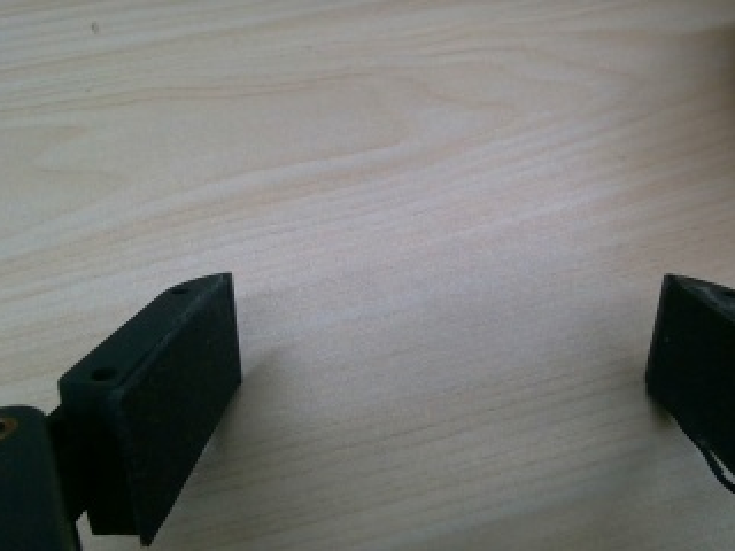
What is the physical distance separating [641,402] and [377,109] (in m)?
0.101

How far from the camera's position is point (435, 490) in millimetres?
97

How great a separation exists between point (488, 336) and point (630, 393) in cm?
3.2

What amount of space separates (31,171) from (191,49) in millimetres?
59

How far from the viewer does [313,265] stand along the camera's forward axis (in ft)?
0.396

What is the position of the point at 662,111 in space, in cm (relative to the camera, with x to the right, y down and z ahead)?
(8.3, -4.6, 13.4)

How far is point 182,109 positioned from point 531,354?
0.386 feet

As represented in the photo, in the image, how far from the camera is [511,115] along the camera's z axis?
0.137m

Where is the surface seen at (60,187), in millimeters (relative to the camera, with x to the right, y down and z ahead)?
(-81, -23, 137)

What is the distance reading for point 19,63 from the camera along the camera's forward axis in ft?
0.530

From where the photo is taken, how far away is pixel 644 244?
0.117 m

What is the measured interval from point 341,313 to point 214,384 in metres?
0.037

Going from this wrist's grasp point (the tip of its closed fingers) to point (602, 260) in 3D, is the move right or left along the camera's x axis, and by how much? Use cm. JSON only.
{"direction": "right", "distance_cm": 3.9}

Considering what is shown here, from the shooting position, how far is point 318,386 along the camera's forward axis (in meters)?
0.108

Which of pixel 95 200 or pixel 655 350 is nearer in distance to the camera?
pixel 655 350

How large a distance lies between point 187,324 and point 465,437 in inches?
2.30

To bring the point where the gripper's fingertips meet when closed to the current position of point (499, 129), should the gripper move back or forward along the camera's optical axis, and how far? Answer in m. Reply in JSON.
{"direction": "forward", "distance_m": 0.022}

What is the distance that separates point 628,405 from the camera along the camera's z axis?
10.1 centimetres

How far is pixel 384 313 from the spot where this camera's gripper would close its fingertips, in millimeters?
13

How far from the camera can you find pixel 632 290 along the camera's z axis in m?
0.112

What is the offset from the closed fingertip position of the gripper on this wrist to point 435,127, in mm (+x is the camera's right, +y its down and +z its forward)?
(2, -49, 25)

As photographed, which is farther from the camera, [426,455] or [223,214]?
[223,214]

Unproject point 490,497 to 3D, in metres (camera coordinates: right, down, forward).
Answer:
(0.024, 0.043, 0.095)

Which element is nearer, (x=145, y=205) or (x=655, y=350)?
(x=655, y=350)

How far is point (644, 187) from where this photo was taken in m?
0.124

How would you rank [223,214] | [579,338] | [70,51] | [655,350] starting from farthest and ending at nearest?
1. [70,51]
2. [223,214]
3. [579,338]
4. [655,350]

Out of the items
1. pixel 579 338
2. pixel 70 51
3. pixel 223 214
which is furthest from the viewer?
pixel 70 51
